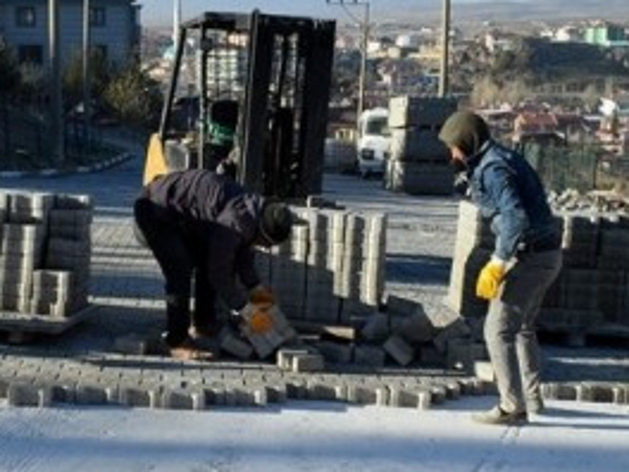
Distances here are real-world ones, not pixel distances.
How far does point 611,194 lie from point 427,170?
455 cm

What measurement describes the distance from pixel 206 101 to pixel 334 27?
4.93 feet

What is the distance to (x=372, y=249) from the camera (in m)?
10.1

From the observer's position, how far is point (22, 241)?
367 inches

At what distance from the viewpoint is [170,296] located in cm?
899

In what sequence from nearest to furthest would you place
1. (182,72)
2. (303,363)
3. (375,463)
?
(375,463) < (303,363) < (182,72)

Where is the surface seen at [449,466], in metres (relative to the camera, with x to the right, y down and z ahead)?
(0.69, 1.18, 7.11)

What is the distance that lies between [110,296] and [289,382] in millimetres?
3721

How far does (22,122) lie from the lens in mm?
47323

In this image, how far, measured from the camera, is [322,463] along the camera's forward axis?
275 inches

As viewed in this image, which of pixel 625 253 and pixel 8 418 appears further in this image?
pixel 625 253

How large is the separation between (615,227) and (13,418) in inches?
211

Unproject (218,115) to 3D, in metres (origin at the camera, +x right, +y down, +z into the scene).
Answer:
(-0.96, -1.19, 13.46)

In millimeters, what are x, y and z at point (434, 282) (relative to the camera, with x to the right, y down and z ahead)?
(1231, 485, 14375)

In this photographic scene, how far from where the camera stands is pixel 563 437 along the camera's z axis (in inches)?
309

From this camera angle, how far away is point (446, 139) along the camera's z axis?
26.2ft

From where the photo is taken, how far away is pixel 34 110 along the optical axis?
5043 cm

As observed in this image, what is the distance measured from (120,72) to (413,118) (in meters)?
30.0

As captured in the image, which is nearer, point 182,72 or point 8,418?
point 8,418

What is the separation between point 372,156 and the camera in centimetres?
4116

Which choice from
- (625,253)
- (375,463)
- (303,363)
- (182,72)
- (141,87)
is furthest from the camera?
(141,87)

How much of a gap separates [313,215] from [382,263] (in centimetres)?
63

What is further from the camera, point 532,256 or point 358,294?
point 358,294
